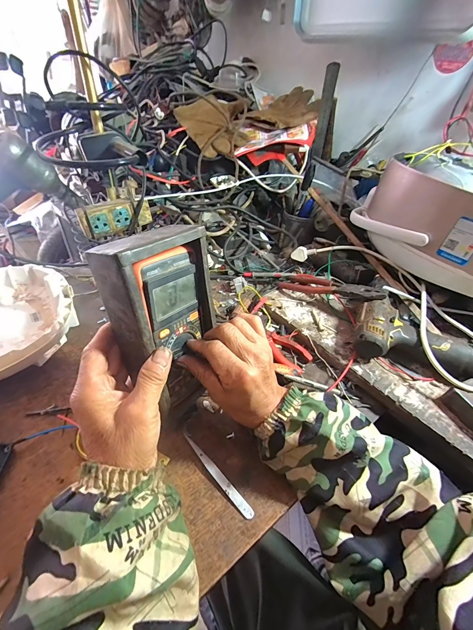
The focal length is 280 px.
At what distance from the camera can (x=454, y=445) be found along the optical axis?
36.6 cm

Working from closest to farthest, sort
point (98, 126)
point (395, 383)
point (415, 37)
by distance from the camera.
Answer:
point (395, 383), point (98, 126), point (415, 37)

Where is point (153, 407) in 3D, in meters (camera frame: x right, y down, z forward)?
(-0.072, 0.080, 0.245)

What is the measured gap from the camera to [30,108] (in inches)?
17.06

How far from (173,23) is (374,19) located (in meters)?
0.803

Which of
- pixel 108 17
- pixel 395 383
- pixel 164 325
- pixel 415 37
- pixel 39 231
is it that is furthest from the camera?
pixel 39 231

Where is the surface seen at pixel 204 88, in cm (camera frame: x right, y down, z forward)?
(-9.9, -68.9, 85.9)

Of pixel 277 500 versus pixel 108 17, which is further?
pixel 108 17

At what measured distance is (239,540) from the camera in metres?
0.296

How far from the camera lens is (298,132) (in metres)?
0.715

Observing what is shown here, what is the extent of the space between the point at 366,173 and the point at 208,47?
37.48 inches

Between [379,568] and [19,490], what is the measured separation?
1.289ft

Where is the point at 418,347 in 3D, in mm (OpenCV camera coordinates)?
(281, 51, 438)

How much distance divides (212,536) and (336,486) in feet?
0.465

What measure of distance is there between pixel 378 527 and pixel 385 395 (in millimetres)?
166

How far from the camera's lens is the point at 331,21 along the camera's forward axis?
30.51 inches

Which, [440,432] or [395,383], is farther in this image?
[395,383]

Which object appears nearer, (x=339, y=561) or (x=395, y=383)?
(x=339, y=561)

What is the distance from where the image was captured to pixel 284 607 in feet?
1.463

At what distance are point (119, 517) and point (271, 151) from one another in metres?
0.800

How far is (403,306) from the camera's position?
0.548 m

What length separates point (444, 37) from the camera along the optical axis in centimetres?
63.0

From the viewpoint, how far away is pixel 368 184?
76.8 cm
